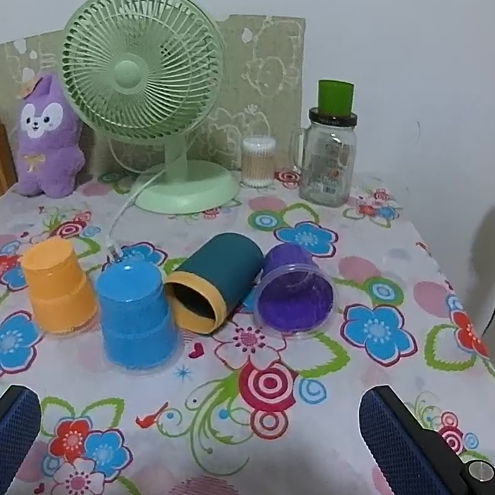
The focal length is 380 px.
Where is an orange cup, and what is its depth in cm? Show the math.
Pixel: (60, 290)
Edge pixels: (43, 240), (72, 330)
Size in the image = sqrt((72 - 43)^2 + (330 - 240)^2) = 95 px
True size ≈ 9.0 cm
Depth = focal length * true size / size in the image = 380 * 9.0 / 95 = 36.0 cm
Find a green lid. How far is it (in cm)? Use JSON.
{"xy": [335, 94], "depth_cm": 45.9}
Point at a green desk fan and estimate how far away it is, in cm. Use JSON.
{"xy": [143, 55], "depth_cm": 37.7}
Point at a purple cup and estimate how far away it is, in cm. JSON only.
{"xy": [294, 293], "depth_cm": 35.6}
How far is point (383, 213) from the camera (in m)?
0.534
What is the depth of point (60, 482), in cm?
23.8
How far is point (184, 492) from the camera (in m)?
0.234
